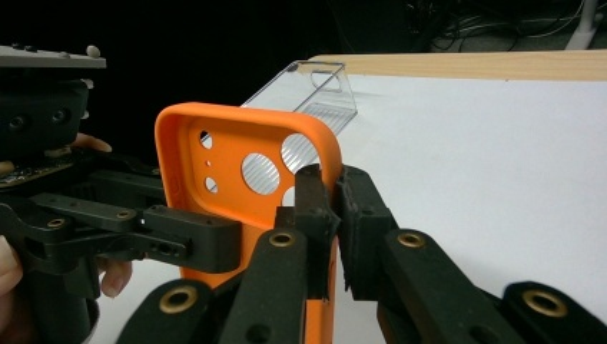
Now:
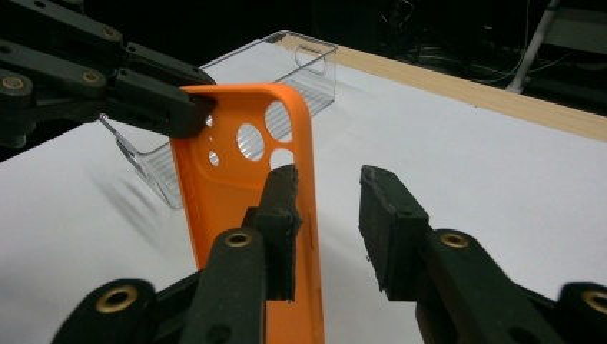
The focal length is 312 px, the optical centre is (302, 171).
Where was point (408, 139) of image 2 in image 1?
[436, 134]
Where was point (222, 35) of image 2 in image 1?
[257, 71]
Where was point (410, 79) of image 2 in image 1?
[433, 69]
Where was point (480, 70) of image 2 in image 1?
[534, 25]
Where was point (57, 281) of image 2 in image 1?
hidden
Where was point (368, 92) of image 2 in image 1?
[390, 95]
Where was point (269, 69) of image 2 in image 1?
[294, 97]
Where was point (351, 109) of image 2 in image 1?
[375, 117]
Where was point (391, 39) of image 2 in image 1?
[424, 23]
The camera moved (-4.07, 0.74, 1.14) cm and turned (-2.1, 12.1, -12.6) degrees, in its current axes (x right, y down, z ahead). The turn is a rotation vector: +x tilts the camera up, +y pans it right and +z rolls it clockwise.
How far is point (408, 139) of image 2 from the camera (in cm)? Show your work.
Same point in image 1: (436, 134)
Lens distortion: small
Corrected for the turn = (436, 134) rotated by (2.1, -12.1, 12.6) degrees = (370, 147)
Parallax in x = 370 − 408 = -38 px
Pixels from centre = 370 − 302 = 68 px
Depth = (focal length × move right − pixels from centre × move ahead) / parallax = (312 × (-4.07) − 68 × 1.14) / (-38) = (-1269.84 − 77.52) / (-38) = -1347.36 / (-38) = 35.5 cm
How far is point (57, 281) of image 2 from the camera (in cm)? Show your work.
Same point in image 1: hidden, so can't triangulate
Depth by eye ≈ 25.7 cm
